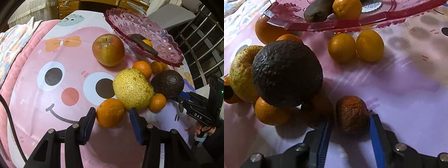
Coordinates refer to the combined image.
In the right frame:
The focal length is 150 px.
Q1. Give the depth of the blackened banana seen at (322, 6) relative to the camera.
(A) 0.027 meters
(B) 0.165 meters
(C) 0.050 meters
(D) 0.090 meters
A1. B

Q2. Give the depth of the dark avocado seen at (287, 74) relative to the camera.
(A) 0.205 meters
(B) 0.094 meters
(C) 0.445 meters
A2. B

Q3. Give the depth of the brown wrinkled fruit seen at (352, 119) relative to the camera.
(A) 0.115 meters
(B) 0.314 meters
(C) 0.069 meters
(D) 0.190 meters
A3. A

Q4. I'd like to know the width of the brown wrinkled fruit seen at (352, 119).
(A) 0.027 meters
(B) 0.045 meters
A4. A

